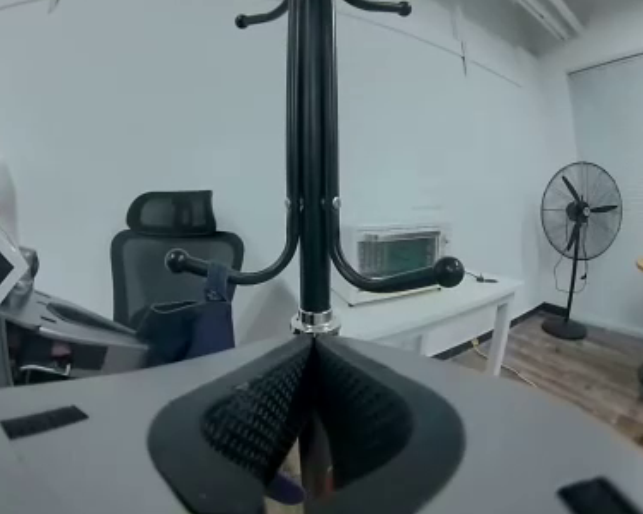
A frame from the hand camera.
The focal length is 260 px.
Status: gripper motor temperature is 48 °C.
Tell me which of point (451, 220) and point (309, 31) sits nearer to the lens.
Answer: Point (309, 31).
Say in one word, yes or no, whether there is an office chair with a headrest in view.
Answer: Yes
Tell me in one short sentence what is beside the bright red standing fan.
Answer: The standing fan is black, not bright red, and it stands near a white table.
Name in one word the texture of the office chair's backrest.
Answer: Mesh
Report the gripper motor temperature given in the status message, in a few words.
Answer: 48 °C
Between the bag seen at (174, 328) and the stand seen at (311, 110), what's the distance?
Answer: 235 millimetres.
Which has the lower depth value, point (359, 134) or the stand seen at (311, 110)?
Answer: The stand seen at (311, 110).
